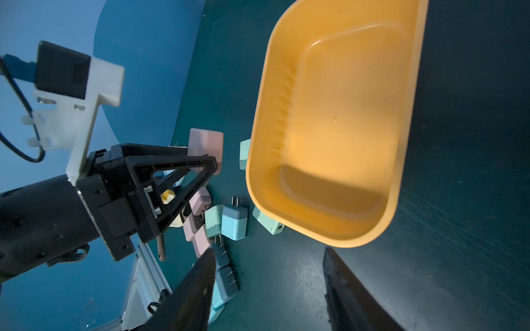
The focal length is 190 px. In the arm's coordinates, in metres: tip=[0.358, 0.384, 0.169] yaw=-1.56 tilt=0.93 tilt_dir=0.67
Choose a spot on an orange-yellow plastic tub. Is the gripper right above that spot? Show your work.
Orange-yellow plastic tub: at (334, 109)
Where the gripper would land: (336, 240)
Error right in the picture ≈ -0.011 m
Error up in the picture ≈ 0.140 m
Picture right, in the arm's axes = (cos(yaw), sin(yaw)) = (cos(-1.56), sin(-1.56)) = (0.011, -1.000)
Picture up, in the arm's axes = (-sin(yaw), cos(yaw)) = (1.000, 0.011)
Move = error right · picture right + error up · picture up = -0.011 · (0.011, -1.000) + 0.140 · (1.000, 0.011) = (0.140, 0.013) m
Goal = tip + move = (0.358, 0.384) + (0.140, 0.013) = (0.498, 0.397) m
Length of the move = √(0.140² + 0.013²) = 0.141 m
Lined up (within 0.02 m)? 0.141 ≥ 0.02, so no
